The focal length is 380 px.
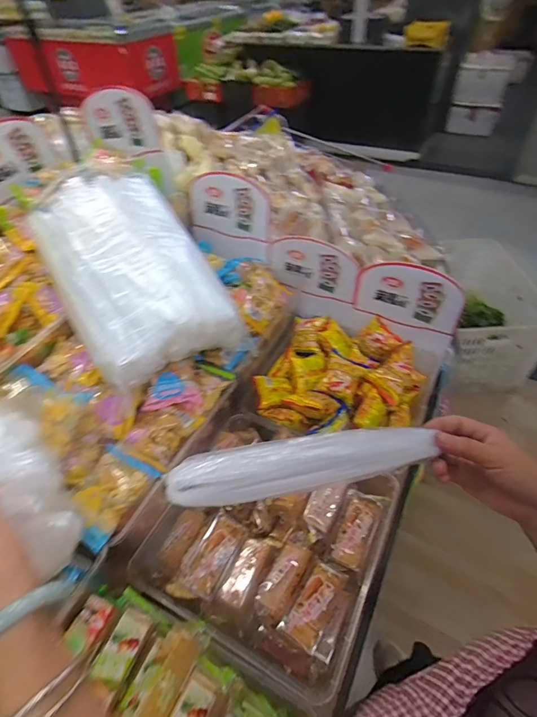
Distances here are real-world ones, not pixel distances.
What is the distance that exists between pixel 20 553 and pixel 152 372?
289 mm

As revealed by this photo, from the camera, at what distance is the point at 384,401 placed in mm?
738

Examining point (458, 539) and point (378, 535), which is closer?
point (378, 535)

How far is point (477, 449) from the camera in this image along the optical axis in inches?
15.15

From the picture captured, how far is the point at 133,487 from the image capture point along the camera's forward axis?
0.51 metres

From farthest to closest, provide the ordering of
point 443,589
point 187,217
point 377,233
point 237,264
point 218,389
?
point 443,589 > point 377,233 > point 187,217 > point 237,264 > point 218,389

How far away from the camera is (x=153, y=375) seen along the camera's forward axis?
57.1 cm

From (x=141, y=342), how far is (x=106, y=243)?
0.16 m

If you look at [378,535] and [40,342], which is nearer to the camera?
[378,535]

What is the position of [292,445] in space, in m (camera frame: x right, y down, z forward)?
(0.023, 0.083, 0.365)

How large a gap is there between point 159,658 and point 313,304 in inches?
26.17

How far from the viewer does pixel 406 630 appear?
4.070 feet

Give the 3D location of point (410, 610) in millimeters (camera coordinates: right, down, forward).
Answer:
(476, 841, 1284)

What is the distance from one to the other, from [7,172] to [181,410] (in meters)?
0.67

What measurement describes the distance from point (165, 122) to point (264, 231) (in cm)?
52.5

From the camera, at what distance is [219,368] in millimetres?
657

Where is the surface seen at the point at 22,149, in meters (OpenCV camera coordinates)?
(-0.529, -0.449, 0.824)

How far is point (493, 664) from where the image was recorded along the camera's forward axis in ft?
0.85

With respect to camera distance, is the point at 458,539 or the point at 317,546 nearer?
the point at 317,546

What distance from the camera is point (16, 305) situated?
0.61 metres

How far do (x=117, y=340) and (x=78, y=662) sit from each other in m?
0.34

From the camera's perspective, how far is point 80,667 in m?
0.28

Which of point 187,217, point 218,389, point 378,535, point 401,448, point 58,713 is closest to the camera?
point 58,713
